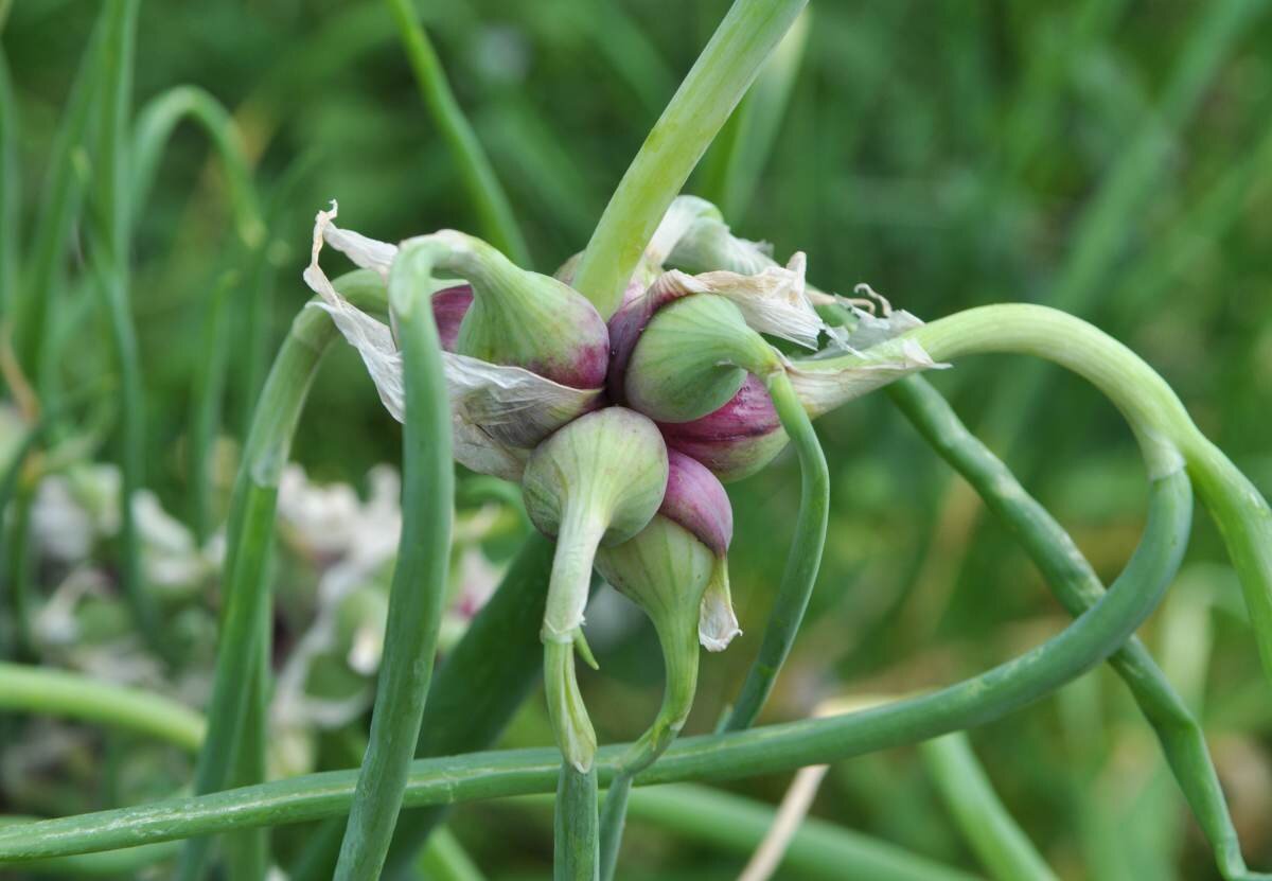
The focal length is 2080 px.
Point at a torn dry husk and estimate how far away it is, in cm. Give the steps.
Pixel: (472, 384)
Opposite edges: (306, 268), (539, 442)
Size in pixels = sqrt((539 - 306)^2 + (442 - 268)^2) = 291 px
Physical size: about 3.1 cm
Depth = focal length * physical size / size in pixels = 2080 * 3.1 / 291 = 22.2 cm
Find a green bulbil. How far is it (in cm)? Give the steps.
Pixel: (694, 359)
Opposite edges: (628, 398), (751, 329)
Size in pixels = sqrt((751 - 628)^2 + (398 - 329)^2) = 141 px
Physical size: about 1.5 cm
Depth = focal length * physical size / size in pixels = 2080 * 1.5 / 141 = 22.1 cm
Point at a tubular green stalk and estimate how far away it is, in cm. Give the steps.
Pixel: (794, 559)
Opposite edges: (748, 727), (787, 375)
Size in pixels = sqrt((787 - 748)^2 + (727 - 375)^2) = 354 px
Physical size: about 3.8 cm
Depth = focal length * physical size / size in pixels = 2080 * 3.8 / 354 = 22.3 cm
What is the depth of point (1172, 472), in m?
0.23
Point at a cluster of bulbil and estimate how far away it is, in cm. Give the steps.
Pixel: (621, 417)
Opposite edges: (458, 233), (738, 631)
Size in pixels = sqrt((738 - 458)^2 + (631 - 233)^2) = 487 px
Physical size: about 5.1 cm
Depth = focal length * physical size / size in pixels = 2080 * 5.1 / 487 = 21.8 cm
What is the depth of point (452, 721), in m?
0.27
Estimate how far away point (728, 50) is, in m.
0.22
